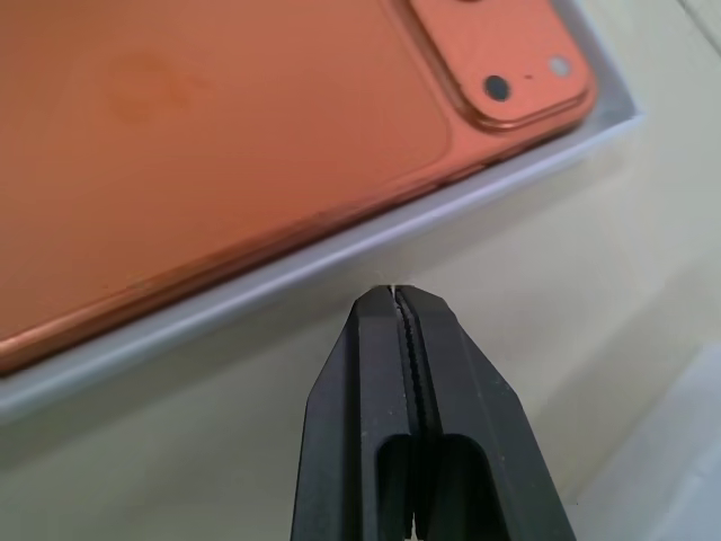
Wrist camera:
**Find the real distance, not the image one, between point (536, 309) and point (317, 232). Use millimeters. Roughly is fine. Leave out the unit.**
64

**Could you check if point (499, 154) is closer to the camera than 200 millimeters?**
Yes.

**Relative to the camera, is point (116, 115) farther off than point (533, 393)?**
No.

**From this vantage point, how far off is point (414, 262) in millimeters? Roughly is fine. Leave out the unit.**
103

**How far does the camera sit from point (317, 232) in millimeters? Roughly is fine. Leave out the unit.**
89

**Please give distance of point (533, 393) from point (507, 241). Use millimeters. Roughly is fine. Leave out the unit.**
39

